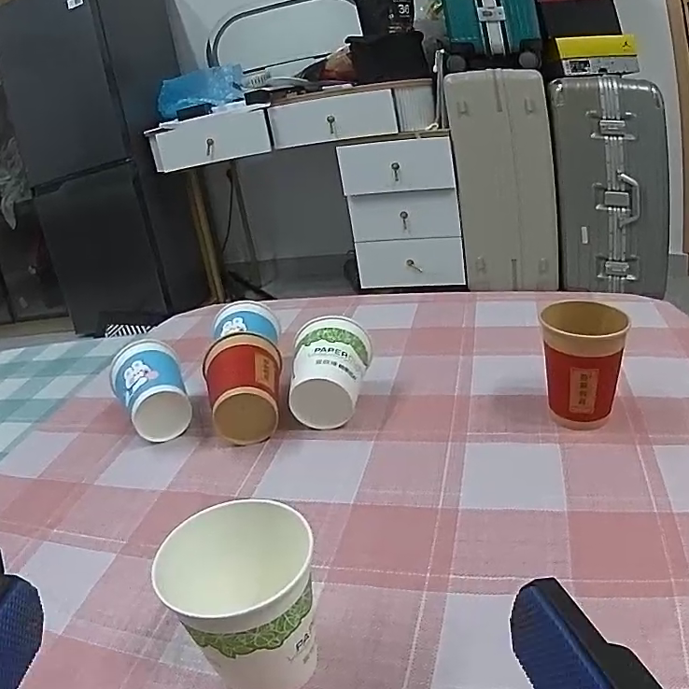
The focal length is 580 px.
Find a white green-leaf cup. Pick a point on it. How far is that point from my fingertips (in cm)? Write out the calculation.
Where the fingertips would meet: at (280, 585), depth ~ 12.9 cm
White green-leaf cup: at (330, 356), depth ~ 47.6 cm
Ahead = object depth - fingertip depth = 47.6 - 12.9 = 34.7 cm
Right of the fingertips ~ 4.5 cm
Down from the fingertips ~ -9.6 cm
Total distance = sqrt(ahead**2 + right**2 + down**2) = sqrt(34.7**2 + 4.5**2 + (-9.6)**2) = 36.3 cm
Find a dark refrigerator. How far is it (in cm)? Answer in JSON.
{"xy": [87, 52], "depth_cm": 163.4}
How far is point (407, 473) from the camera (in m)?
0.414
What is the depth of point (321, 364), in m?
0.468
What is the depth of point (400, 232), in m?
1.720
